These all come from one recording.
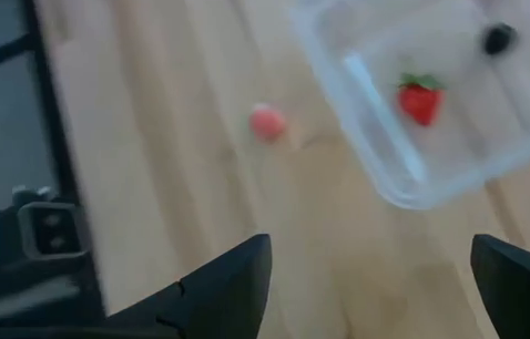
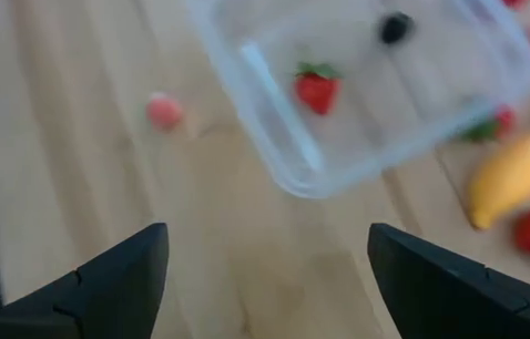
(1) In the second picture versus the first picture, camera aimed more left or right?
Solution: right
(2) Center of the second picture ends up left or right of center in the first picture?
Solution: right
